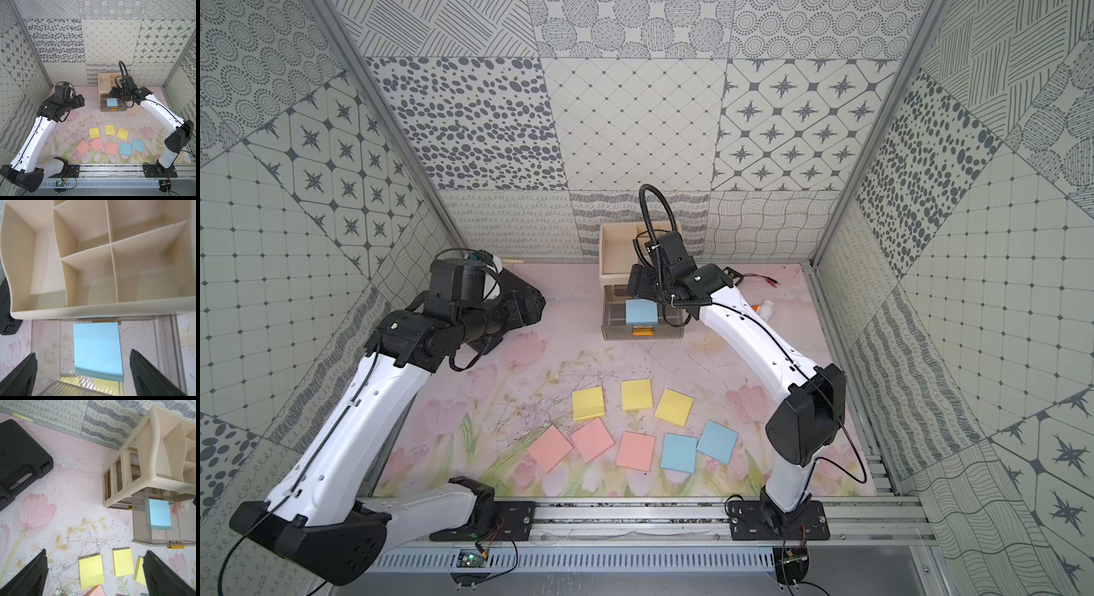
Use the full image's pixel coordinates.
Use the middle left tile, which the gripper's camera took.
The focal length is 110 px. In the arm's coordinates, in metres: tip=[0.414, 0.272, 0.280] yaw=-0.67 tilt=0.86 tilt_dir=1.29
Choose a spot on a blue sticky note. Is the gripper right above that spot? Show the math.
Blue sticky note: at (97, 349)
Where the gripper would land: (104, 348)
Offset right in the picture ≈ -0.012 m
Offset up in the picture ≈ -0.002 m
Picture right, in the arm's axes = (cos(yaw), sin(yaw)) = (cos(-0.67), sin(-0.67)) = (0.784, -0.621)
Picture up, in the arm's axes = (-sin(yaw), cos(yaw)) = (0.621, 0.784)
Move = offset right · picture right + offset up · picture up = -0.012 · (0.784, -0.621) + (-0.002) · (0.621, 0.784) = (-0.011, 0.006) m
Target = tip + move = (0.414, 0.272) + (-0.011, 0.006) = (0.403, 0.278) m
Length of the move = √((-0.011)² + 0.006²) = 0.013 m
Lined up (within 0.02 m)? 0.013 < 0.02, so yes
